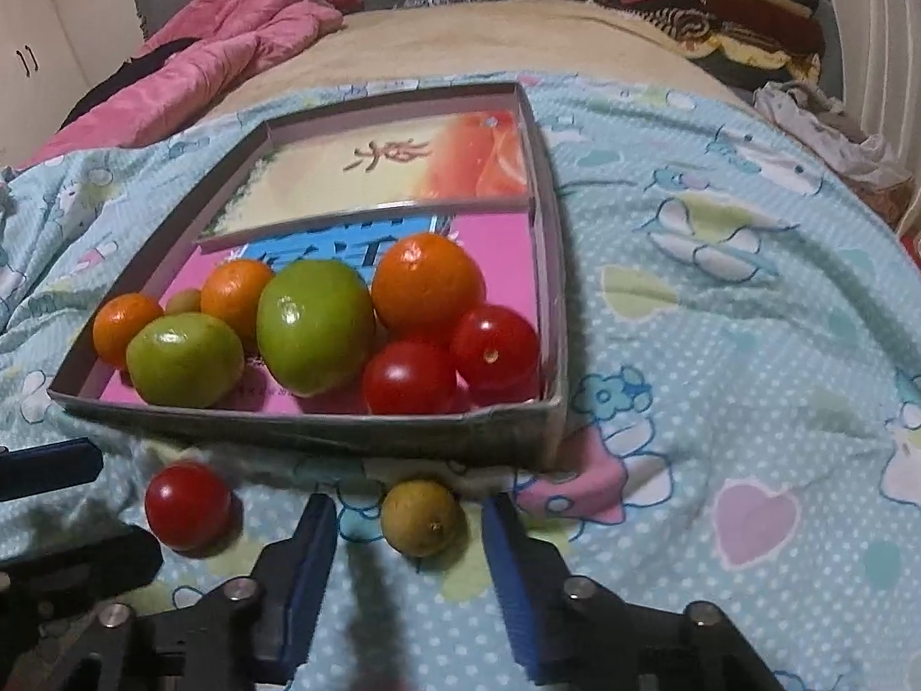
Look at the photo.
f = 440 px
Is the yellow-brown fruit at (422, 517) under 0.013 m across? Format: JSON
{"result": false}
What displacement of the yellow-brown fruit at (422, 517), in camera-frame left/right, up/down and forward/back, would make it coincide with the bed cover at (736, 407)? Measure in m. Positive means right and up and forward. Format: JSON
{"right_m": 0.112, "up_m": 0.029, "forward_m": 0.006}
